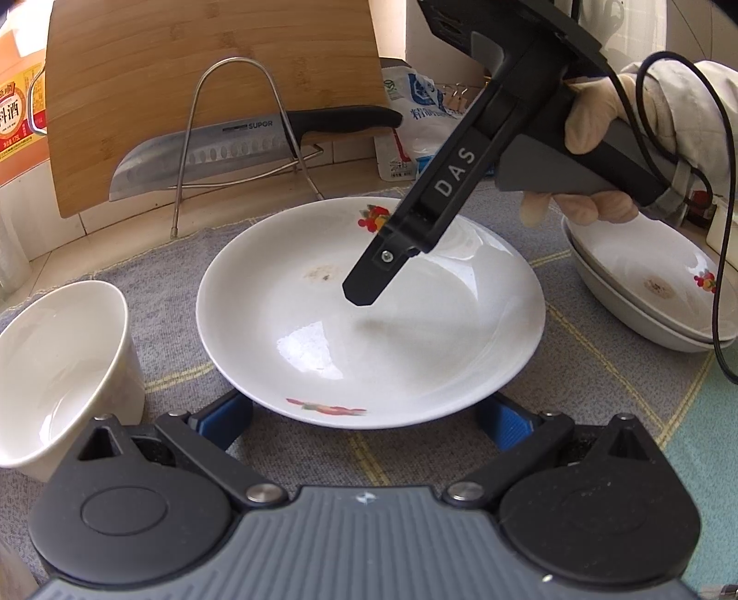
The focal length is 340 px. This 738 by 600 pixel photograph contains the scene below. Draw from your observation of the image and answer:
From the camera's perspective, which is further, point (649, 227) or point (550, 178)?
point (649, 227)

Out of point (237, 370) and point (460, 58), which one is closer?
point (237, 370)

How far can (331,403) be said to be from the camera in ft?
0.457

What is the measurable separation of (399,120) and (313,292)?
0.773 feet

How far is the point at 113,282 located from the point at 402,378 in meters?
0.236

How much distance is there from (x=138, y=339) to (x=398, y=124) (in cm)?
31.5

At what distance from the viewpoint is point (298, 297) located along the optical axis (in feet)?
0.653

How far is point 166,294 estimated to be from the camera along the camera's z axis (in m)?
0.209

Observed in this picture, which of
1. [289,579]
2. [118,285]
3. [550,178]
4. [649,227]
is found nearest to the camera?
[289,579]

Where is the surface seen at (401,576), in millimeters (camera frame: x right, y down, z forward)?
(5, 39, 39)

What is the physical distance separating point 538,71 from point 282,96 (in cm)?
25.6

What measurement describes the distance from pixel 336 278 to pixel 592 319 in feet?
0.568

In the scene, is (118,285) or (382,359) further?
(118,285)

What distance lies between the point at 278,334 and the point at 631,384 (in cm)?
20.4

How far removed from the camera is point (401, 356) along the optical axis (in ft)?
0.542

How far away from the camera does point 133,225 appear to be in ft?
0.996

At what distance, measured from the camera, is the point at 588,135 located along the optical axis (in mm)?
123

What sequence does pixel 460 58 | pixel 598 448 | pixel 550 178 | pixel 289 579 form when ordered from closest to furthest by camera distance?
pixel 289 579
pixel 598 448
pixel 550 178
pixel 460 58

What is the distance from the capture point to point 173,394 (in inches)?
5.97

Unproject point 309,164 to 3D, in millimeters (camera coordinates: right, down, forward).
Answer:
(-71, -181, 400)

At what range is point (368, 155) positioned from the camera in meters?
0.427

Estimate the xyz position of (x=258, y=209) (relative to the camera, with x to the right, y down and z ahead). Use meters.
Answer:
(-0.102, -0.095, 0.307)

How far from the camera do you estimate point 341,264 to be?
0.735 feet
